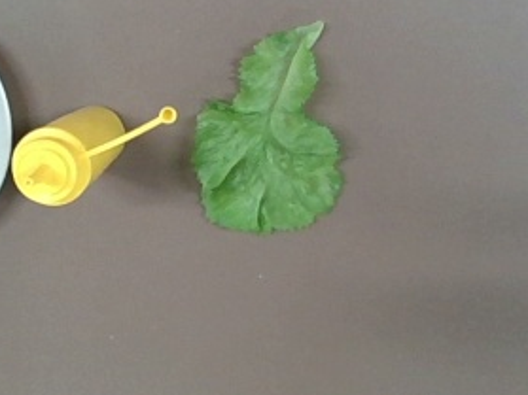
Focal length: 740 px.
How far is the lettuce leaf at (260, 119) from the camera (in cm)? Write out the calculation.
Real size ≈ 14.1 cm
Endpoints: (251, 52), (277, 231)
Size in pixels = √((277 − 251)² + (231 − 52)²) = 181 px
Distance from the camera = focal length × real size ÷ size in pixels = 740 × 14.1 ÷ 181 = 57.6 cm
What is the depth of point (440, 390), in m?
0.604
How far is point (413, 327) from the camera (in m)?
0.595
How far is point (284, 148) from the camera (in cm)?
55.5
